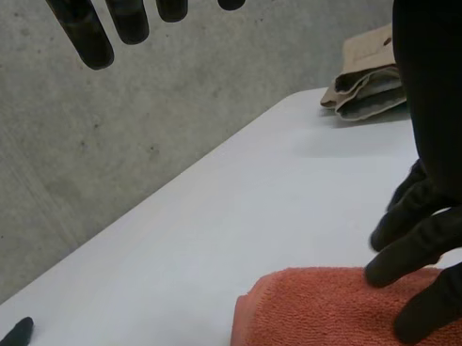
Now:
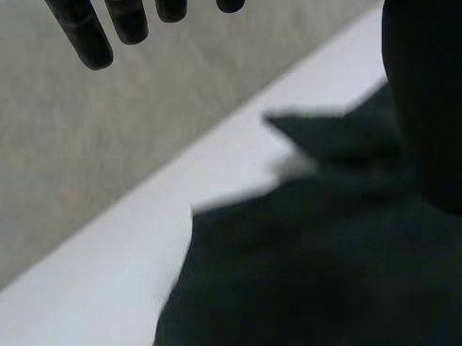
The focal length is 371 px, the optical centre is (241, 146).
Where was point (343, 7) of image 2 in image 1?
[199, 139]
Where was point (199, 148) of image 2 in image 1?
[29, 292]
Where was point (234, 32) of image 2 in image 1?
[83, 165]
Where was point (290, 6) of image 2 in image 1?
[144, 139]
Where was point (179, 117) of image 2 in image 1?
[10, 256]
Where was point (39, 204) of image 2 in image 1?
out of view
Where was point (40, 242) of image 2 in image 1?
out of view
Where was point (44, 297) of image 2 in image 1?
out of view
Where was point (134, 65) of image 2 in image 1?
out of view
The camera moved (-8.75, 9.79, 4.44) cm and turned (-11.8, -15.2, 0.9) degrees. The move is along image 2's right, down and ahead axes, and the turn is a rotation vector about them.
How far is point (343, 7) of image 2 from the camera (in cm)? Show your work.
Match in image 1: (199, 139)
Lens distortion: small
Corrected for the turn = (199, 139) rotated by (11.8, 15.2, -0.9) degrees = (298, 60)
Parallax in y = 60 - 7 = 53 px
Pixels from centre = 60 - 146 = -86 px
Depth = (focal length * move down - pixels from centre * move ahead) / parallax = (371 * 9.79 - (-86) * 4.44) / 53 = (3632.09 - (-381.84)) / 53 = 4013.93 / 53 = 75.7 cm
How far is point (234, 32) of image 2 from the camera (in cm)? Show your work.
Match in image 1: (83, 165)
Lens distortion: small
Corrected for the turn = (83, 165) rotated by (11.8, 15.2, -0.9) degrees = (189, 91)
Parallax in y = 91 - 32 = 59 px
Pixels from centre = 91 - 146 = -55 px
Depth = (focal length * move down - pixels from centre * move ahead) / parallax = (371 * 9.79 - (-55) * 4.44) / 59 = (3632.09 - (-244.2)) / 59 = 3876.29 / 59 = 65.7 cm
